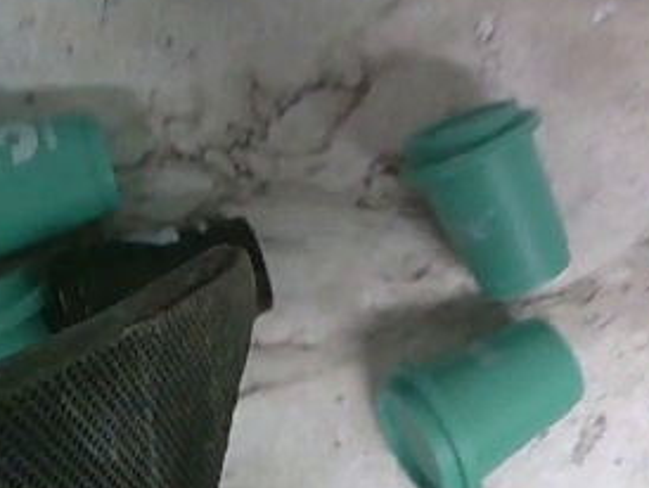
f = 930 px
> Report the depth value at the spot at pixel (325,41). Give it in cm. Round it. Just the number.
24
> farther from camera: the spot at pixel (36,294) than the spot at pixel (420,278)?
No.
> Would the spot at pixel (437,444) be farther from the viewpoint than the spot at pixel (176,114)?
No.
> How distant is the spot at pixel (437,444) from the spot at pixel (529,264) in cm? Round it. Just the number.
5
> Would the spot at pixel (429,162) be more than 40 centimetres from the camera in this shot?
No.
> depth from camera for the spot at pixel (529,264)
Give it in cm. Round it. Just the number.
22
